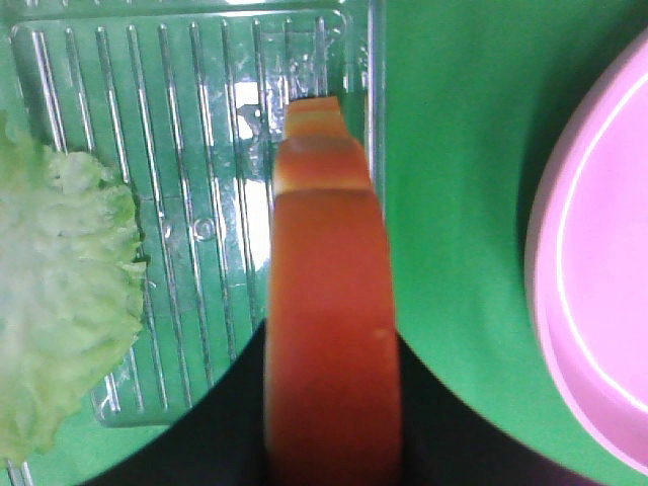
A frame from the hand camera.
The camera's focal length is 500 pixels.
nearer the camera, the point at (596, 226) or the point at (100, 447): the point at (596, 226)
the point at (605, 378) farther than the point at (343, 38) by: 0.030 m
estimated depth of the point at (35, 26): 0.177 m
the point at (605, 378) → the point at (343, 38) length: 0.172 m
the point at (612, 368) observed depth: 0.208 m
